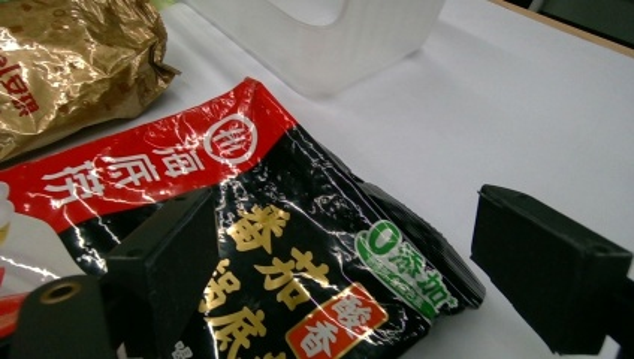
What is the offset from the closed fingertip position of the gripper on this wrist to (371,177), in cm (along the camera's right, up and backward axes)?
(2.2, 0.8, -6.9)

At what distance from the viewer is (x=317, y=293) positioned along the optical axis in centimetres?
11.6

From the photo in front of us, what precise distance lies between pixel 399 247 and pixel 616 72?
0.292 meters

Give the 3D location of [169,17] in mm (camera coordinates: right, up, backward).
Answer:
(-124, 137, -272)

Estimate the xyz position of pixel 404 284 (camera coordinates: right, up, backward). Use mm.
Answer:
(30, -36, -112)

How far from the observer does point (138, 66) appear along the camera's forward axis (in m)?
0.186

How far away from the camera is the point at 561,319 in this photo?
2.61 inches

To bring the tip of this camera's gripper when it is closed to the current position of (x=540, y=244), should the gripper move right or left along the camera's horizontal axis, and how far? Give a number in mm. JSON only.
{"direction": "right", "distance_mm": 40}

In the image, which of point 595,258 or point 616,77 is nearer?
point 595,258

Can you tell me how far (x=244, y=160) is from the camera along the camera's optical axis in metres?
0.154

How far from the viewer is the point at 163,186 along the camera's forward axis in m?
0.136

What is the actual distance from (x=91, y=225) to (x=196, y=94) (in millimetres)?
122

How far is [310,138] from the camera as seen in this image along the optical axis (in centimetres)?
14.7

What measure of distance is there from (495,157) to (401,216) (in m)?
0.104

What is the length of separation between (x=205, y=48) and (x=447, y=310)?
0.238m

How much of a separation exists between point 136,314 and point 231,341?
5.6 centimetres

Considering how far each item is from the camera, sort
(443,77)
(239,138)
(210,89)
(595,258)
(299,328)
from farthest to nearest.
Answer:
(443,77), (210,89), (239,138), (299,328), (595,258)

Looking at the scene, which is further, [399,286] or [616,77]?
[616,77]

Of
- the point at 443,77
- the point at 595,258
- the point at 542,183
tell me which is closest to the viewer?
the point at 595,258

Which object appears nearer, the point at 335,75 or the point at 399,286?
the point at 399,286

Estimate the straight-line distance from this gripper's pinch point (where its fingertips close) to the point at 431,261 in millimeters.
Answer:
42

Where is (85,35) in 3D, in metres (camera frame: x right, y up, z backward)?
(-0.128, 0.080, -0.179)

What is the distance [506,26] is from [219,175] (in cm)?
31.2

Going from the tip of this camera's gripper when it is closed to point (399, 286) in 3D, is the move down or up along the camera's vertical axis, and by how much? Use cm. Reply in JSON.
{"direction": "down", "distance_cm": 3.0}

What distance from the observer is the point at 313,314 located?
0.364 feet

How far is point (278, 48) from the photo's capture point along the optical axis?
0.666 feet

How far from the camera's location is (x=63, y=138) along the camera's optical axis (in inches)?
7.08
